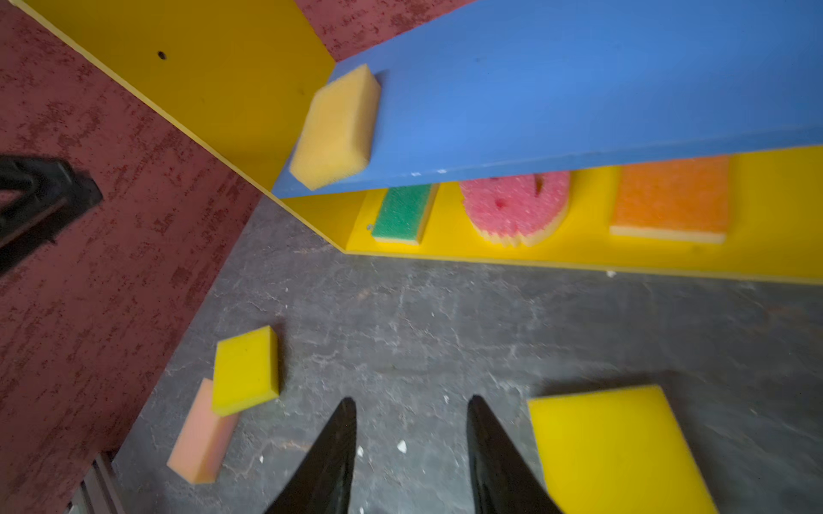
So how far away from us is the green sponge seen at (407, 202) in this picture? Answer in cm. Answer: In this image, the depth of the green sponge seen at (407, 202) is roughly 36.7 cm.
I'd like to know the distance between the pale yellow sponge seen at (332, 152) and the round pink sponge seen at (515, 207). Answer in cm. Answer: Between the pale yellow sponge seen at (332, 152) and the round pink sponge seen at (515, 207), the distance is 17.0 cm.
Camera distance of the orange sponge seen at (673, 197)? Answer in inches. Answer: The depth of the orange sponge seen at (673, 197) is 8.9 in.
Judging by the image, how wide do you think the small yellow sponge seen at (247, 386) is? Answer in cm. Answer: The real-world width of the small yellow sponge seen at (247, 386) is close to 7.9 cm.
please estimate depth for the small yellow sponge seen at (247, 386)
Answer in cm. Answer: The distance from the camera to the small yellow sponge seen at (247, 386) is 35.4 cm.
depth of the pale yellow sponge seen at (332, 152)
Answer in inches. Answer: The pale yellow sponge seen at (332, 152) appears at a camera distance of 9.6 in.
